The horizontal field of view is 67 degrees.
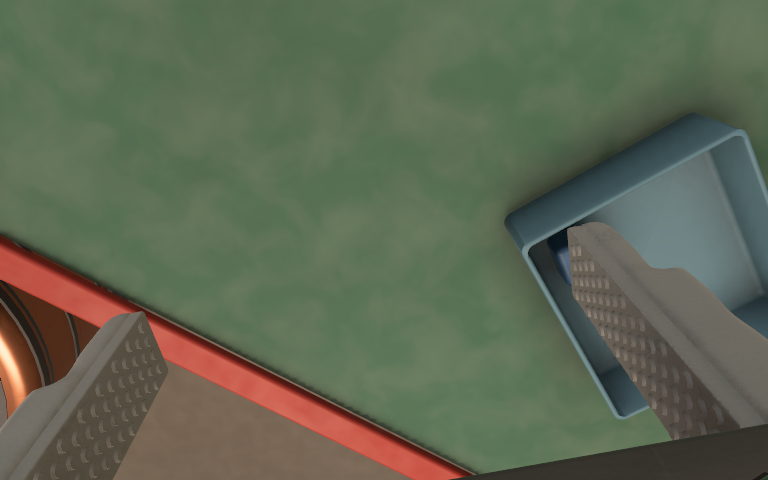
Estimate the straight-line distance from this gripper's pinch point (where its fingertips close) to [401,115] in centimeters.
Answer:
28.3

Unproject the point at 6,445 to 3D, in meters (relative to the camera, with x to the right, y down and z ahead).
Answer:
(-0.070, 0.038, 0.107)

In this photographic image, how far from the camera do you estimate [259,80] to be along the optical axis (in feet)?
1.32

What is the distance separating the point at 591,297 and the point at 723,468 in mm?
78

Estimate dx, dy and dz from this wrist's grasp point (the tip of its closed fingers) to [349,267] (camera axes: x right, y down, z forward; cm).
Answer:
(-2.1, 0.6, 30.9)

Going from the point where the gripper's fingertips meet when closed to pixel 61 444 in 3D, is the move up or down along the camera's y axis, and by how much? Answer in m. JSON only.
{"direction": "down", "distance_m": 0.022}

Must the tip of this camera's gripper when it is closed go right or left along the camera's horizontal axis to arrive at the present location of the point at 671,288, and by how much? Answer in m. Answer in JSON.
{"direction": "right", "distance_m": 0.061}

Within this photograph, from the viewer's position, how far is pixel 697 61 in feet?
1.33

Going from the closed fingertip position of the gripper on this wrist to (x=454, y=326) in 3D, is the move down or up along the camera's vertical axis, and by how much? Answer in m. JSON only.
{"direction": "down", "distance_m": 0.057}

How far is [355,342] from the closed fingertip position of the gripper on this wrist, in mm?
345

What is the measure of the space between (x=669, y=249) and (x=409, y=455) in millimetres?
286

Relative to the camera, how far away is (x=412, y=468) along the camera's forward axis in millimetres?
531

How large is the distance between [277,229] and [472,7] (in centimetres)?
21.4

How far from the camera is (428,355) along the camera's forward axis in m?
0.50

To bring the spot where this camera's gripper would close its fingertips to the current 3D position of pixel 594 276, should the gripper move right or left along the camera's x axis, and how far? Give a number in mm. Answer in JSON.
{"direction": "right", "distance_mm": 54}

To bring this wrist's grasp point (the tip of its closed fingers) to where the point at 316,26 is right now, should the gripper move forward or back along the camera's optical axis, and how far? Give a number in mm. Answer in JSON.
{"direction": "forward", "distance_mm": 237}

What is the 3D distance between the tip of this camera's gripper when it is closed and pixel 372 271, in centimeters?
31.1

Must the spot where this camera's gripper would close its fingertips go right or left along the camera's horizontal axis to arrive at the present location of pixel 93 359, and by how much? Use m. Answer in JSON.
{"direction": "left", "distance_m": 0.059}

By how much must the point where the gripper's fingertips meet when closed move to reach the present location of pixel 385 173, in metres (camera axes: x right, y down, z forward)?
(0.008, -0.066, 0.279)

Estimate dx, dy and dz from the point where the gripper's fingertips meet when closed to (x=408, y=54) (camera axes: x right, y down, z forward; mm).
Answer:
(23, -144, 245)
